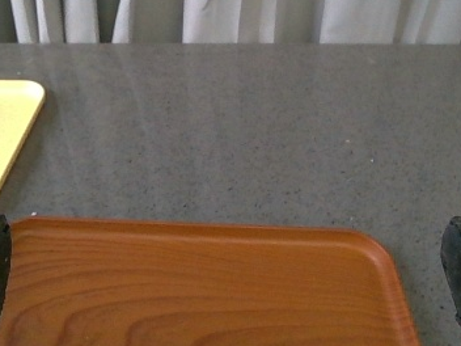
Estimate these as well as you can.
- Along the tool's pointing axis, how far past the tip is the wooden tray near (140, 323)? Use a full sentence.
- Depth-wise, along the approach, the wooden tray near (140, 323) lies in front of the fingers by 16cm.
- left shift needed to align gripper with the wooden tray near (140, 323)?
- Yes
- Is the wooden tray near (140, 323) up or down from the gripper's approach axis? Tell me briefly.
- It's down.
